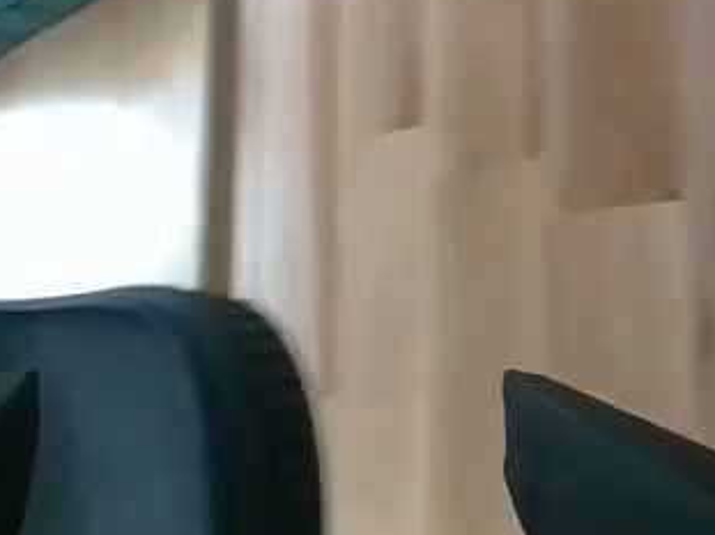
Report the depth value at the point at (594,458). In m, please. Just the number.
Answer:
0.090
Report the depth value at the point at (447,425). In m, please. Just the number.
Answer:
0.299
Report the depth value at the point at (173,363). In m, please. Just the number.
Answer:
0.143
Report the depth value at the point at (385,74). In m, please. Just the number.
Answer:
0.337
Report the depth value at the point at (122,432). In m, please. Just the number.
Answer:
0.148
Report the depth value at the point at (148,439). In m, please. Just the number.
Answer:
0.143
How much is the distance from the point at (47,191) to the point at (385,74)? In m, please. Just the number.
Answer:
0.169
